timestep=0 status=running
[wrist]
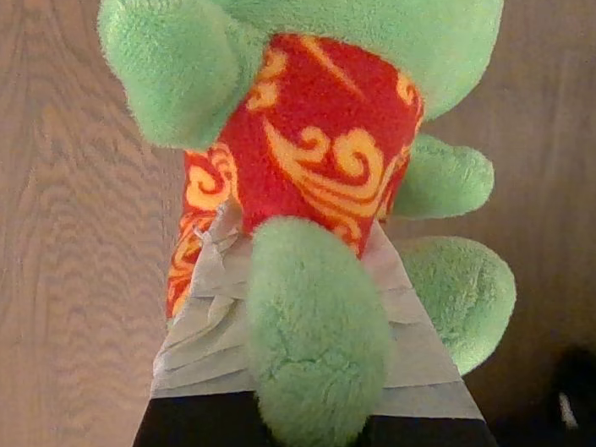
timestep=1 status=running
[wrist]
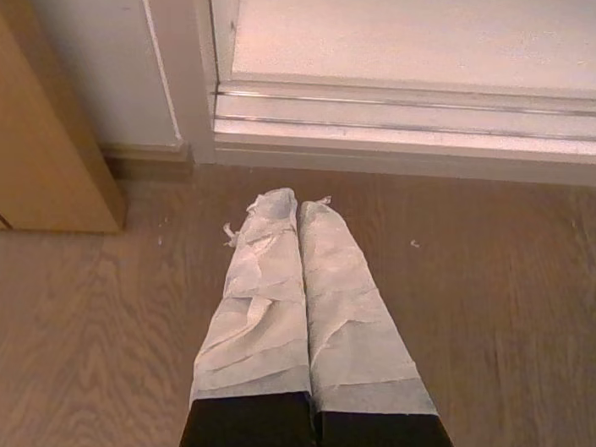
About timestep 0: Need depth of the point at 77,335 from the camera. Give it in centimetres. Measured from the camera, the point at 77,335 is 61.2 cm away.
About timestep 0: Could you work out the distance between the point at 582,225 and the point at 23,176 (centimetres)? Measured in 3D, the distance from the point at 582,225 to the point at 23,176 is 60.3 cm.
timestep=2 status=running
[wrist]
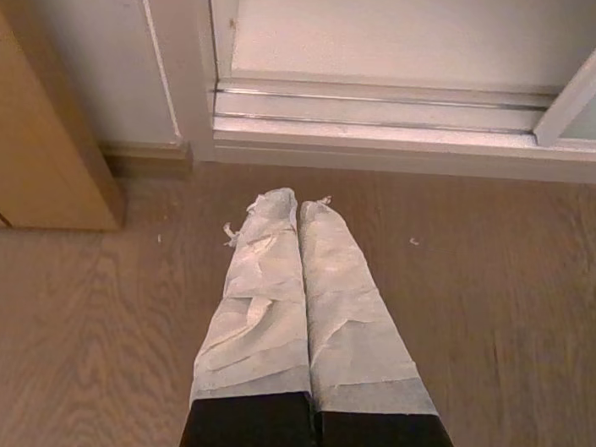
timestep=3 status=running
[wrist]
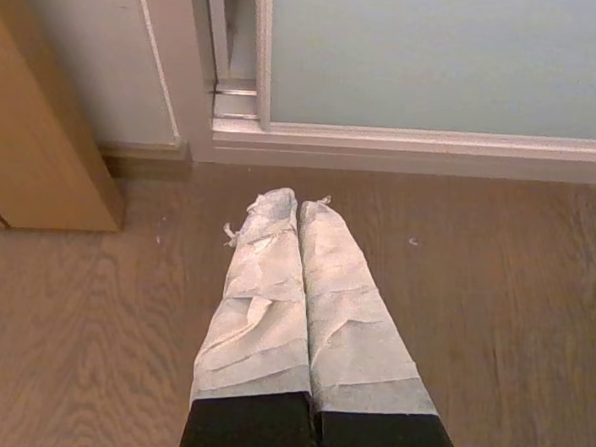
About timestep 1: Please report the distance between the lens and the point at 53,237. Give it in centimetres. The estimated depth of the point at 53,237 from the camera is 75.2 cm.
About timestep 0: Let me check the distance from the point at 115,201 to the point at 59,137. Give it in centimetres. As the crow flies, the point at 115,201 to the point at 59,137 is 8.8 cm.
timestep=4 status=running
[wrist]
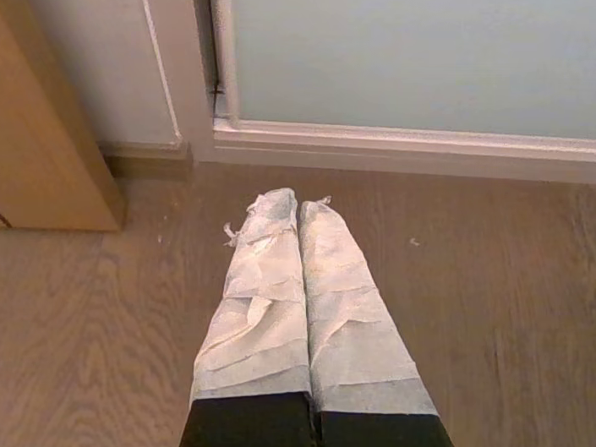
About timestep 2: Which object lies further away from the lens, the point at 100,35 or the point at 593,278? Out of the point at 100,35 and the point at 593,278, the one further from the camera is the point at 593,278.
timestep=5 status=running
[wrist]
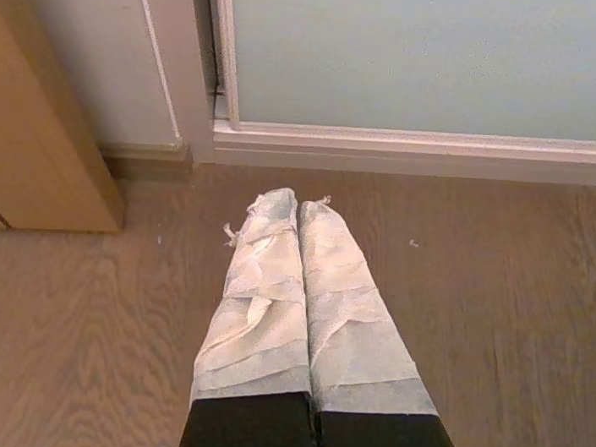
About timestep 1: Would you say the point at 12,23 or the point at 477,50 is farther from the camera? Ranking the point at 12,23 and the point at 477,50 by depth, the farther comes out as the point at 477,50.
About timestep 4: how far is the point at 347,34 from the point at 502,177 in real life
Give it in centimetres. The 3D distance between the point at 502,177 and the point at 347,34 comes to 36.6 cm.
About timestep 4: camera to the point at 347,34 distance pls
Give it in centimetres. Measured from the camera, the point at 347,34 is 61.0 cm away.
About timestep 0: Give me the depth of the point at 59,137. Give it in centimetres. The point at 59,137 lies at roughly 55.5 cm from the camera.
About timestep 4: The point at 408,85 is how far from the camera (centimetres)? The distance from the camera to the point at 408,85 is 68.8 cm.
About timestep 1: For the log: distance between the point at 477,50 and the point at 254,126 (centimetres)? The distance from the point at 477,50 to the point at 254,126 is 35.4 cm.
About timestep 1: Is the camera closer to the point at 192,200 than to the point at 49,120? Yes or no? No.
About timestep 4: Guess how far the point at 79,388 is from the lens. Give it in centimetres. Seen from the camera, the point at 79,388 lies at a depth of 66.9 cm.
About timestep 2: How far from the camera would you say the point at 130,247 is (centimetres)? The camera sees the point at 130,247 at a depth of 75.3 cm.
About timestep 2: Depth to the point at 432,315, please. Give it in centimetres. Relative to the camera, the point at 432,315 sits at a depth of 74.6 cm.
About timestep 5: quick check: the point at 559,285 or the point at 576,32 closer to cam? Comparing the point at 559,285 and the point at 576,32, the smaller distance from the camera belongs to the point at 576,32.
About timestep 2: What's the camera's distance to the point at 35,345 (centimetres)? The estimated depth of the point at 35,345 from the camera is 68.6 cm.
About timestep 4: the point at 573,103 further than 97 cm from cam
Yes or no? No.
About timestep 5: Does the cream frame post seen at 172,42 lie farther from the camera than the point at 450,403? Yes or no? No.
